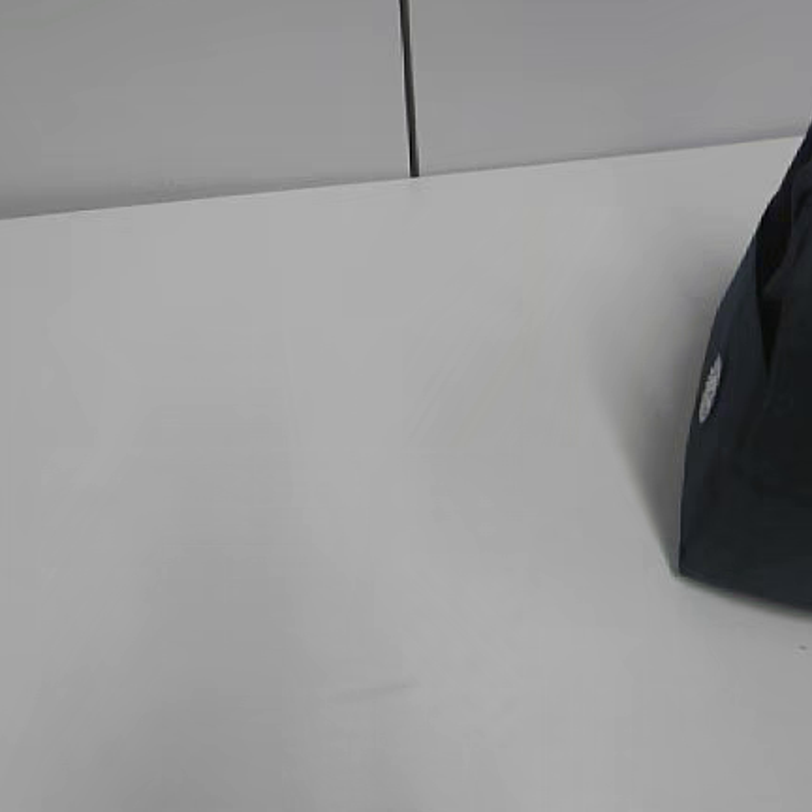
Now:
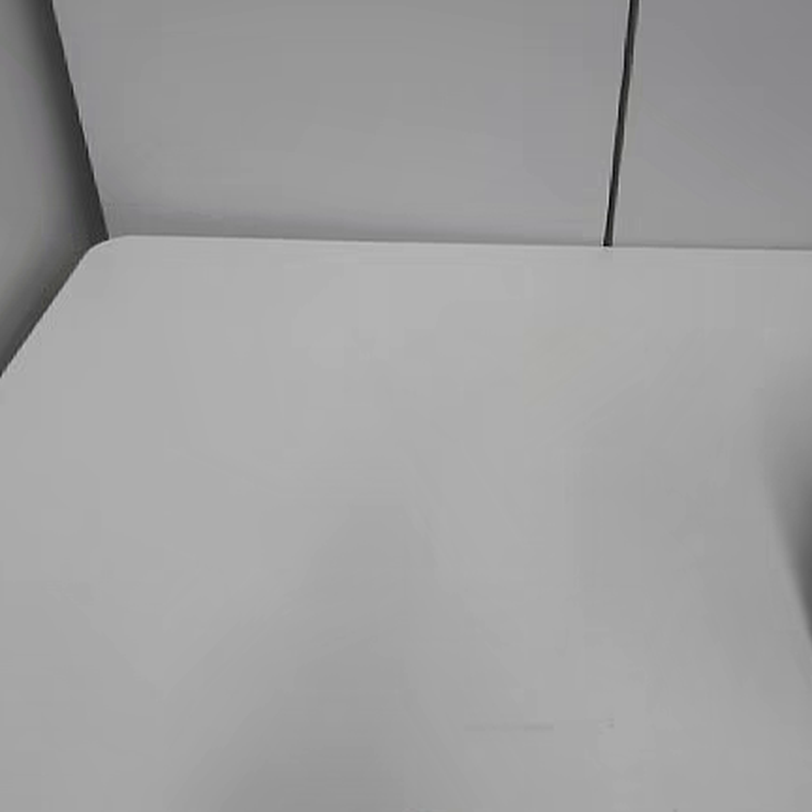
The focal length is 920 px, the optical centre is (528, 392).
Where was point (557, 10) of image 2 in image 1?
out of view
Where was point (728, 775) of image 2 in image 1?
[593, 689]
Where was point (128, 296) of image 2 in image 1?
out of view
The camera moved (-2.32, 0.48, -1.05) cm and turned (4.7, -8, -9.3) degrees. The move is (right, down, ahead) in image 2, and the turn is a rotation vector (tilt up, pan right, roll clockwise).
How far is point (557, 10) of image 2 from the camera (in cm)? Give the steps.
Same point in image 1: out of view, so can't triangulate
Estimated depth ≈ 54.4 cm
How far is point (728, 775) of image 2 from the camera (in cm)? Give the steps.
Same point in image 1: (593, 689)
Lens distortion: small
Corrected for the turn = (593, 689) rotated by (-4.7, 8, 9.3) degrees = (670, 798)
Parallax in x = 670 - 728 = -58 px
Pixels from centre = 670 - 528 = 142 px
Depth = (focal length * move right - pixels from centre * move ahead) / parallax = (920 * (-2.32) - 142 * (-1.05)) / (-58) = (-2134.4 - (-149.1)) / (-58) = -1985.3 / (-58) = 34.2 cm
